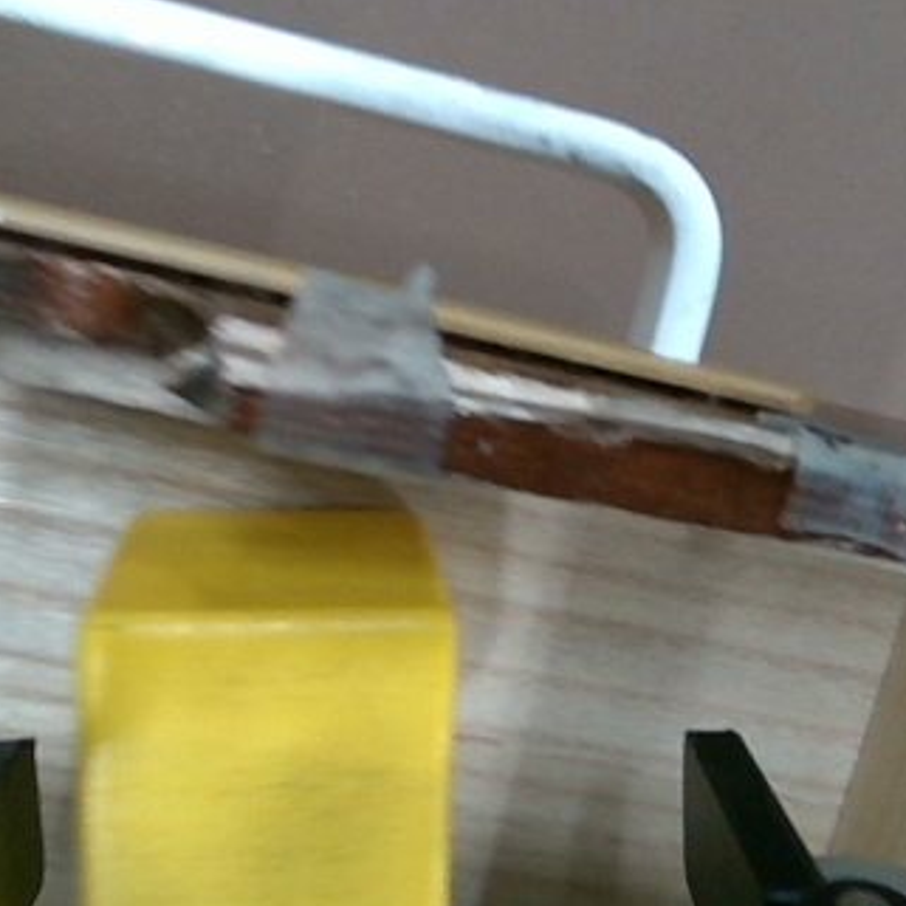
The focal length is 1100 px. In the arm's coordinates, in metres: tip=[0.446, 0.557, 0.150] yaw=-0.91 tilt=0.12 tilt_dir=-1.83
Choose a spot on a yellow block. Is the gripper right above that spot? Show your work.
Yellow block: at (266, 729)
Going straight down, the gripper lands at: (364, 754)
Error right in the image ≈ -0.013 m
Error up in the image ≈ 0.016 m
Image right, in the arm's axes = (cos(yaw), sin(yaw)) = (cos(-0.91), sin(-0.91)) = (0.614, -0.790)
Image up, in the arm's axes = (-sin(yaw), cos(yaw)) = (0.790, 0.614)
Move = error right · image right + error up · image up = -0.013 · (0.614, -0.790) + 0.016 · (0.790, 0.614) = (0.005, 0.020) m
Goal = tip + move = (0.446, 0.557) + (0.005, 0.020) = (0.451, 0.577) m
Length of the move = √(0.005² + 0.020²) = 0.021 m
Lined up (within 0.02 m)? 0.021 ≥ 0.02, so no
